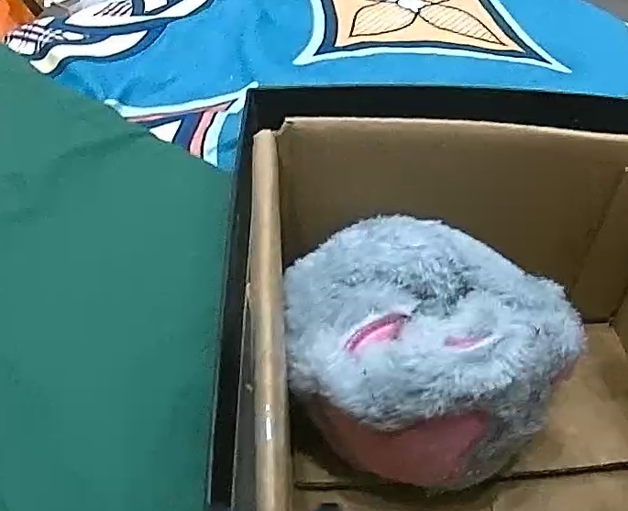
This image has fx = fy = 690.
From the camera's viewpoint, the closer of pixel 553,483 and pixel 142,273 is pixel 553,483.
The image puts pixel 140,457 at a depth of 24.9 centimeters.
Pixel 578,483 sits 23.0 centimeters from the camera.
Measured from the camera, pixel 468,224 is 23.9 centimeters away.
